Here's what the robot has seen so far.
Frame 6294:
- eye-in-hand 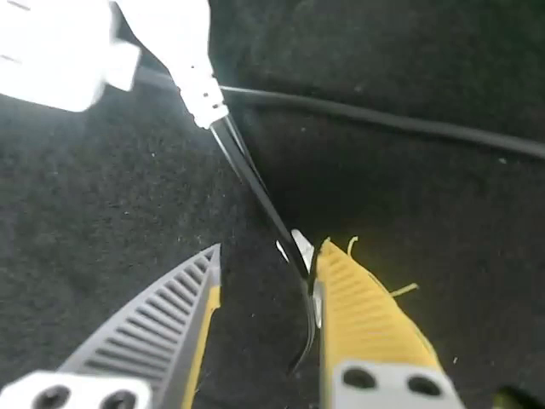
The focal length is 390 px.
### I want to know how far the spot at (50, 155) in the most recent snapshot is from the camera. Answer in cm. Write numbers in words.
Twelve centimetres.

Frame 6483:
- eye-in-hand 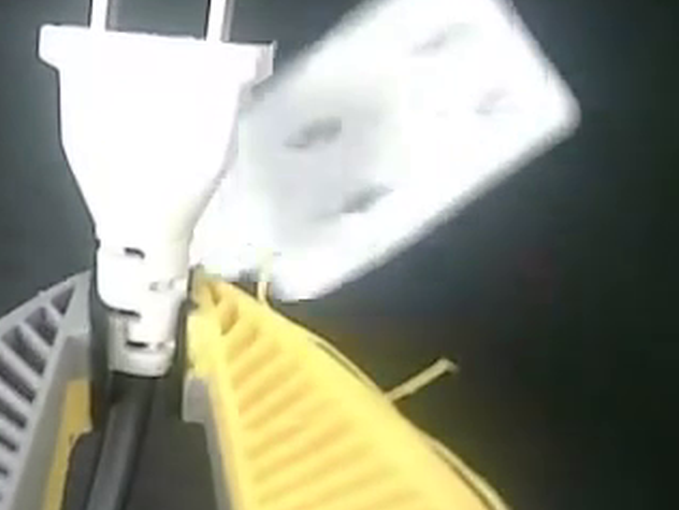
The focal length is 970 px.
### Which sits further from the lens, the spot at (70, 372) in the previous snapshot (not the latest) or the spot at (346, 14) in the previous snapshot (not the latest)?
The spot at (346, 14) in the previous snapshot (not the latest).

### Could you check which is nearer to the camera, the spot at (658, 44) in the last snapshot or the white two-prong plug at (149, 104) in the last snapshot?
The white two-prong plug at (149, 104) in the last snapshot.

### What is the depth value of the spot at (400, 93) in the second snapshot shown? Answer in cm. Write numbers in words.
Fifteen centimetres.

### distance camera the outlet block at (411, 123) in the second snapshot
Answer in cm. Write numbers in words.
Fifteen centimetres.

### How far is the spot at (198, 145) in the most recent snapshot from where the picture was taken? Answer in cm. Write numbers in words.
Eleven centimetres.

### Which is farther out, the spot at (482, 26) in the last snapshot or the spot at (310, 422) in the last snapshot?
The spot at (482, 26) in the last snapshot.

